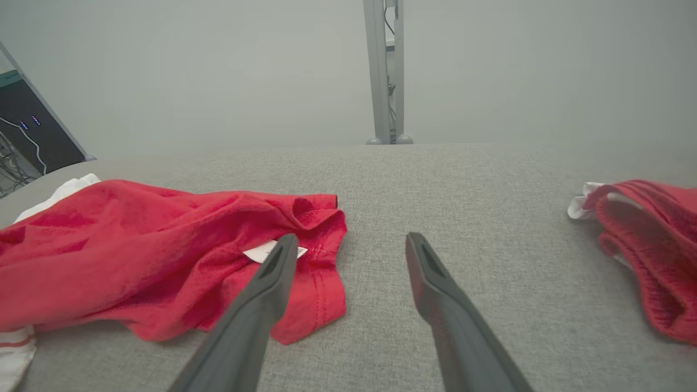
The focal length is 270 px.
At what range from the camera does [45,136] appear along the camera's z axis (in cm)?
116.8

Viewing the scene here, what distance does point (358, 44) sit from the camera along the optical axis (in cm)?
52.8

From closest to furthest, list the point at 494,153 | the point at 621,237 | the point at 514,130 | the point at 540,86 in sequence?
the point at 621,237
the point at 494,153
the point at 540,86
the point at 514,130

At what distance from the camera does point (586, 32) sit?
0.440m

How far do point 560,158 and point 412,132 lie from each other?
1.265 feet

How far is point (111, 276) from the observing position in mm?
149

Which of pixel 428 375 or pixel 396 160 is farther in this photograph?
pixel 396 160

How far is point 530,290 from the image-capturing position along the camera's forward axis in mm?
163

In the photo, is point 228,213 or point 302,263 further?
point 302,263

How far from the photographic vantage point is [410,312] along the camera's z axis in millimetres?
162

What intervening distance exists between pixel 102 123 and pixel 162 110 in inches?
9.63

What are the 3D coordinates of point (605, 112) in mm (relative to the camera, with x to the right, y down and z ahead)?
(513, -207, 511)

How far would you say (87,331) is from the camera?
180 mm

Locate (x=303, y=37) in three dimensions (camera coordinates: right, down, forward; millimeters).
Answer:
(-89, -364, 537)

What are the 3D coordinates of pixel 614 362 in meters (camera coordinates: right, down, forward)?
(0.136, 0.074, 0.128)

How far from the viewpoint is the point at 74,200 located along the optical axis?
0.791ft

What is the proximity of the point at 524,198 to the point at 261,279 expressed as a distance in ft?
0.765

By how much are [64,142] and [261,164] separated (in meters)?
1.414

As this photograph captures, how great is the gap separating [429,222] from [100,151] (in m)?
1.101

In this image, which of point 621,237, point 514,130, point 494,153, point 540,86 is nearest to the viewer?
point 621,237

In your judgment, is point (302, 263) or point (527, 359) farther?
point (302, 263)

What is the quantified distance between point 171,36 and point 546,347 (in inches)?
32.15

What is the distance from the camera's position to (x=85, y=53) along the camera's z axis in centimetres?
64.1
